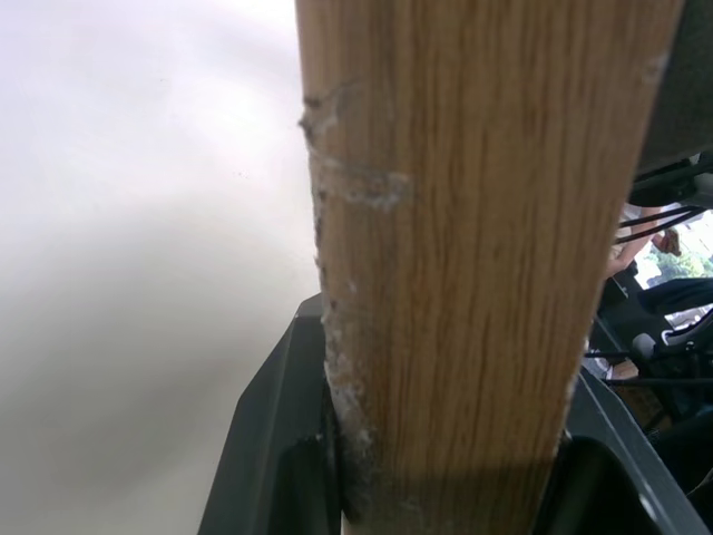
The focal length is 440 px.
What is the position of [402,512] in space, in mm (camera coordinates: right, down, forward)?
(7, 36, 64)

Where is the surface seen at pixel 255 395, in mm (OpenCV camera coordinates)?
(-15, 19, 65)

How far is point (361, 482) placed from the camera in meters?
0.063

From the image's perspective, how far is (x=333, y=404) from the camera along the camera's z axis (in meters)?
0.062

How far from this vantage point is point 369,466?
6.1 centimetres

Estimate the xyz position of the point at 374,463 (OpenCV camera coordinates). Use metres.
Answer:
(0.003, 0.027, 0.061)

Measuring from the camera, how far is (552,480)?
60mm

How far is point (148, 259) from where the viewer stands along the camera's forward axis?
0.162 meters

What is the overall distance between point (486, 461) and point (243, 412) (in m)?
0.034

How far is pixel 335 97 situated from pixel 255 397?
43 millimetres

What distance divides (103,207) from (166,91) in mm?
77

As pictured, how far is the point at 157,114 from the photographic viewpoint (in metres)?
0.196

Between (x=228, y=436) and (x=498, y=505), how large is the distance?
0.129 feet

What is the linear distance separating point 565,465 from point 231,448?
0.046m

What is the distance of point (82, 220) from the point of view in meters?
0.152

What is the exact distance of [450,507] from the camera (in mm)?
63

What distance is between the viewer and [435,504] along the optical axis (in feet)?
0.206
